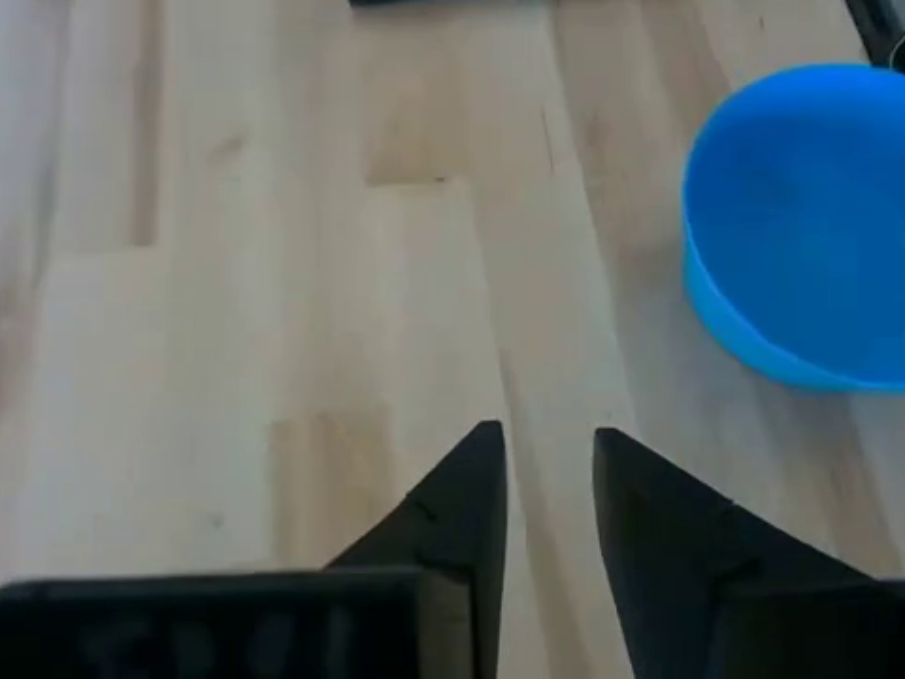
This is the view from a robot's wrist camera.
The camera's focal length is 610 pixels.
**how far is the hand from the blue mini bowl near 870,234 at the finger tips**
Looks like 20.6 centimetres.

